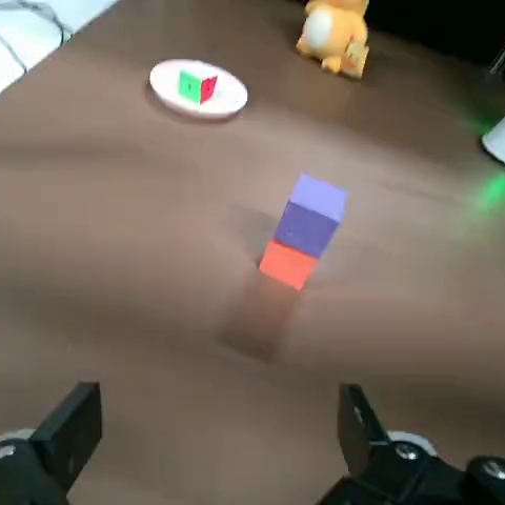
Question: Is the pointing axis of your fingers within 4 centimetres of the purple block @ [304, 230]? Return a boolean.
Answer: False

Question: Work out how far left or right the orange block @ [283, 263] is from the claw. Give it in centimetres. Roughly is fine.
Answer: right by 5

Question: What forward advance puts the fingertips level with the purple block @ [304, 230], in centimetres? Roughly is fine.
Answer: 31

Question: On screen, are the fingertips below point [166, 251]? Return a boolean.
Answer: True

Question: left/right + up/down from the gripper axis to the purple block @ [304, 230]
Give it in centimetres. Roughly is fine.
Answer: right by 7, up by 4

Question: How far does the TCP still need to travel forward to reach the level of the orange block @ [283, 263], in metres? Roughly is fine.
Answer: 0.35

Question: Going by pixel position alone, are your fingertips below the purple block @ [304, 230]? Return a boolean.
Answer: True

